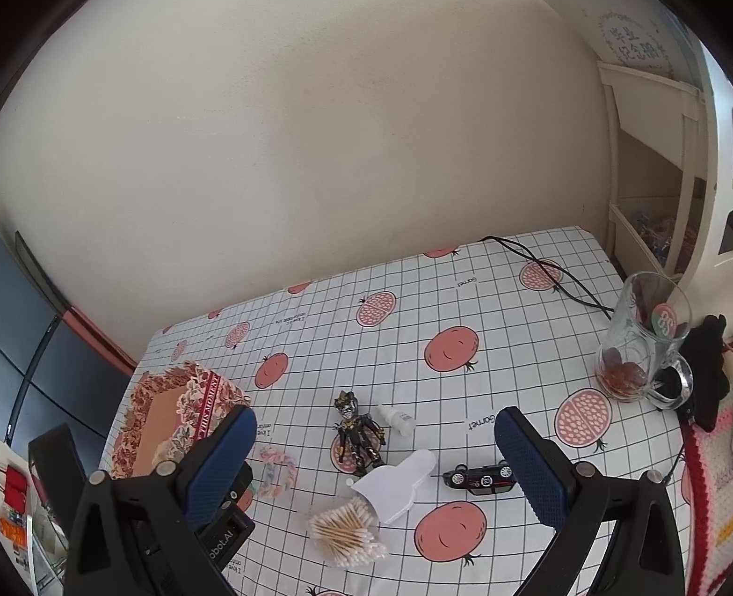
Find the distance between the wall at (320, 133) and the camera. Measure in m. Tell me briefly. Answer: About 0.426 m.
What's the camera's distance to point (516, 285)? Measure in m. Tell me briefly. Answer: Somewhere near 0.370 m.
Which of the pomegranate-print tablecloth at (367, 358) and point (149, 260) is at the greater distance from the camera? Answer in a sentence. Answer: Point (149, 260) is the more distant one.
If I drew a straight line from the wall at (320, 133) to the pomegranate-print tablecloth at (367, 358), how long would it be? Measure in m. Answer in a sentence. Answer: My estimate is 0.373 m.
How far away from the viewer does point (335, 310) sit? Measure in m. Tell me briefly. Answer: Estimated at 0.491 m.
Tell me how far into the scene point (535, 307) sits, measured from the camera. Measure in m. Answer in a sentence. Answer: It's roughly 0.331 m from the lens.
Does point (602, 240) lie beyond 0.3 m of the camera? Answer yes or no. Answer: Yes.
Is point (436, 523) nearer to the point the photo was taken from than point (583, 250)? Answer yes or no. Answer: Yes.
